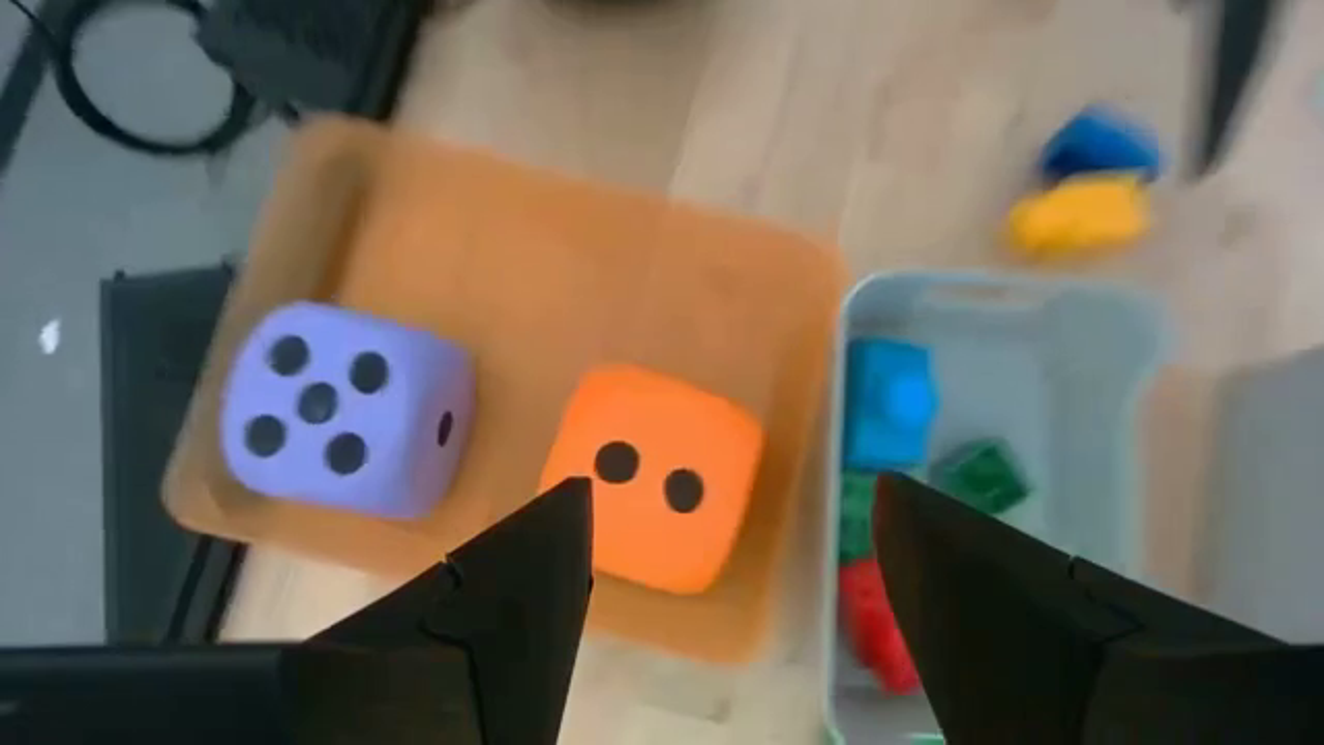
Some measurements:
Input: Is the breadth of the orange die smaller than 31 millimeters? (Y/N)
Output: N
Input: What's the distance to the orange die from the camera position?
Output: ~257 millimeters
